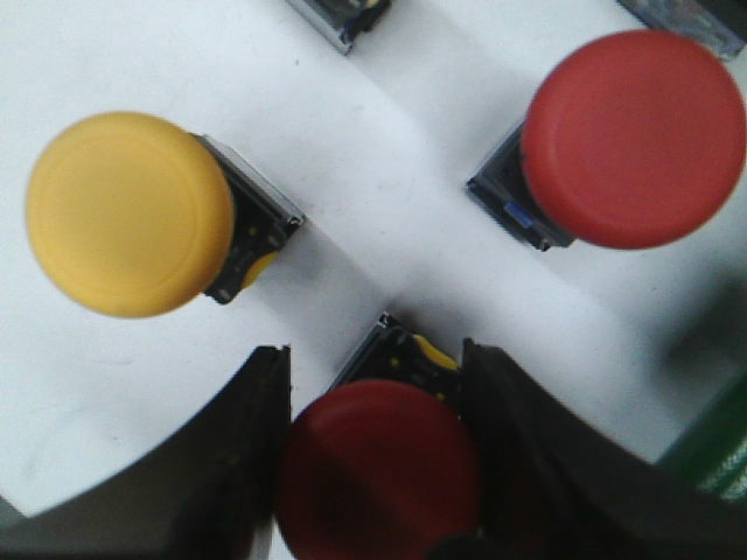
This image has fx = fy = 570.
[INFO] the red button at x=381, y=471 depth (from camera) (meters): 0.100
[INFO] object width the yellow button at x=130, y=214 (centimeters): 3.8
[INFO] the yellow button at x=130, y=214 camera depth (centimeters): 10.4
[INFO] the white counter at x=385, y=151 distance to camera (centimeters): 17.6
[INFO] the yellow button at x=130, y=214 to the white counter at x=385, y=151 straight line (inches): 3.5
